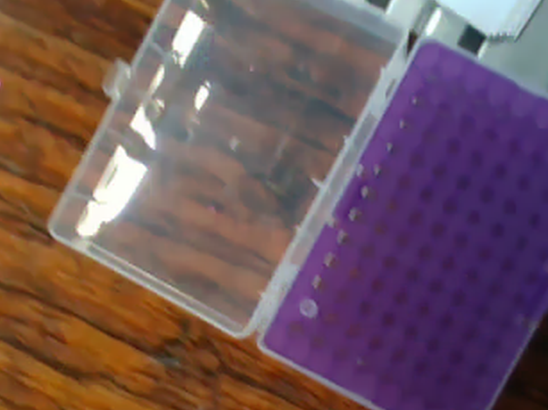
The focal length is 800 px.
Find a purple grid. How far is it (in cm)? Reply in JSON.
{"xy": [450, 262], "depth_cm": 27.5}
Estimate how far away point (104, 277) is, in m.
0.321
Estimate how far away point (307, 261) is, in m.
0.276
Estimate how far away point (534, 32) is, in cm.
31.9
